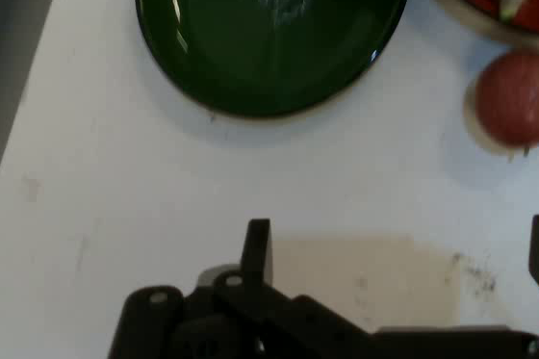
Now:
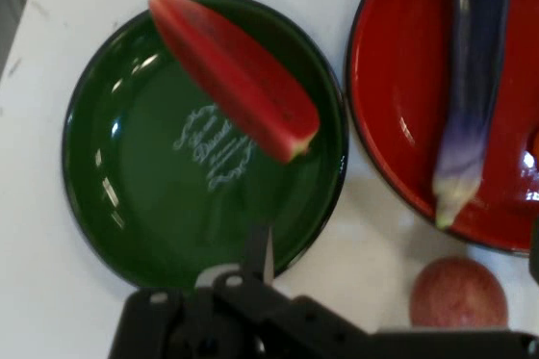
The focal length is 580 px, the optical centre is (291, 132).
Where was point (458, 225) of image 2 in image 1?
[521, 17]
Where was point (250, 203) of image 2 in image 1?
[314, 36]
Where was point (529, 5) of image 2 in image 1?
out of view
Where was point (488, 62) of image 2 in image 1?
out of view
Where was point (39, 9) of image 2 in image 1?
out of view
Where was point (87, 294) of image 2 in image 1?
[158, 132]
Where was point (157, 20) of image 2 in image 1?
out of view
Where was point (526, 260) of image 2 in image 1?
out of view
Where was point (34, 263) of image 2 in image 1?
[106, 109]
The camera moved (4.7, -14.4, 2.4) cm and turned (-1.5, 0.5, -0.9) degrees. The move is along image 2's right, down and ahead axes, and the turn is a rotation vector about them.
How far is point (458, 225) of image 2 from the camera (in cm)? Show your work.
Match in image 1: (521, 17)
Lens distortion: small
With the camera's turn undone = (521, 17) rotated by (1.5, -0.5, 0.9) degrees = (518, 5)
Disparity in y = 5 - 225 = -220 px
Pixels from centre = 5 - 132 = -127 px
Depth = (focal length * move down - pixels from centre * move ahead) / disparity = (580 * (-14.4) - (-127) * 2.4) / (-220) = (-8352 - (-304.8)) / (-220) = -8047.2 / (-220) = 36.6 cm
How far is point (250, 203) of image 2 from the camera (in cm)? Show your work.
Match in image 1: (314, 36)
Lens distortion: small
With the camera's turn undone = (314, 36) rotated by (1.5, -0.5, 0.9) degrees = (311, 21)
Disparity in y = 21 - 203 = -182 px
Pixels from centre = 21 - 132 = -111 px
Depth = (focal length * move down - pixels from centre * move ahead) / disparity = (580 * (-14.4) - (-111) * 2.4) / (-182) = (-8352 - (-266.4)) / (-182) = -8085.6 / (-182) = 44.4 cm
